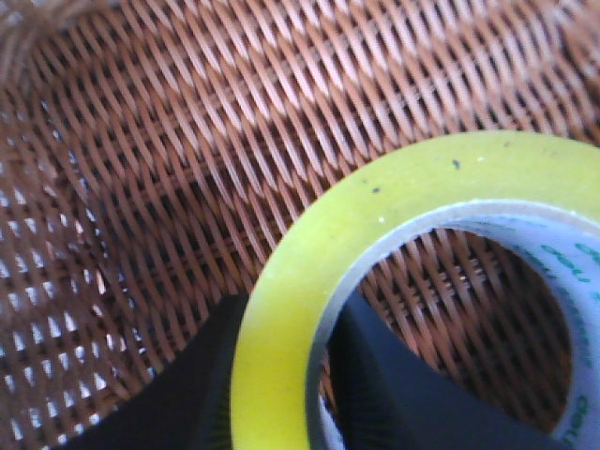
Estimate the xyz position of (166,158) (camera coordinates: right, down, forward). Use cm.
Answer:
(-4.6, -1.6, 15.9)

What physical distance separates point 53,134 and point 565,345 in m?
0.18

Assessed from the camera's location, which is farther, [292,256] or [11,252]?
[11,252]

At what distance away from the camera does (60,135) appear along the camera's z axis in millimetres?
163

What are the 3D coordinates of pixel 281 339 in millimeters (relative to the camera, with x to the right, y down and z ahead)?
(-4, 26, 88)

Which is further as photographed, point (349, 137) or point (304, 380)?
point (349, 137)

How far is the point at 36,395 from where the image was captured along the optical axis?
136 mm

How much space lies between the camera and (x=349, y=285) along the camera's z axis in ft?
0.30

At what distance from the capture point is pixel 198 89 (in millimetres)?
160

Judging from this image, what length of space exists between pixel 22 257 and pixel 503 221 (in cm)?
14.0

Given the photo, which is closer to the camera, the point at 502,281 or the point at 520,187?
the point at 520,187

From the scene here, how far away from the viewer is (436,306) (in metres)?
0.15

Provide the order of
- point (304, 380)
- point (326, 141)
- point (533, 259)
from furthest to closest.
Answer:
point (326, 141) → point (533, 259) → point (304, 380)

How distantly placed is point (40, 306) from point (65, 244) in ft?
0.07

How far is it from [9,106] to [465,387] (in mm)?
176

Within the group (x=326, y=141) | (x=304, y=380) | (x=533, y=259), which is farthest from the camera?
(x=326, y=141)

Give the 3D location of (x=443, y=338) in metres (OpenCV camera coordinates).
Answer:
(0.045, 0.042, 0.146)

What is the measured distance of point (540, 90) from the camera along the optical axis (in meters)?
0.15

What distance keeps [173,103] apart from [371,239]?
10.0cm

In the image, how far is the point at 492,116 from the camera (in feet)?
0.50

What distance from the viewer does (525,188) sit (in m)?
0.09

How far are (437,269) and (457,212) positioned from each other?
0.06m

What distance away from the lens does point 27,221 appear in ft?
0.49
